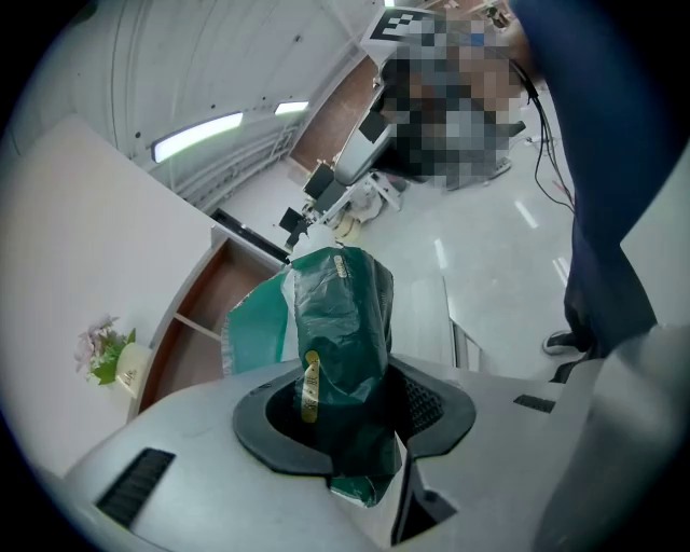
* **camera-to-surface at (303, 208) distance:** 3.22 meters
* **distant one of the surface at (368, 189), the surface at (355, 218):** the surface at (355, 218)
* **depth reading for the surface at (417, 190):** 2.30 meters
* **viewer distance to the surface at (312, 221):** 3.09 meters
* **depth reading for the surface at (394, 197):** 2.54 meters
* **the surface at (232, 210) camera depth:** 3.21 meters
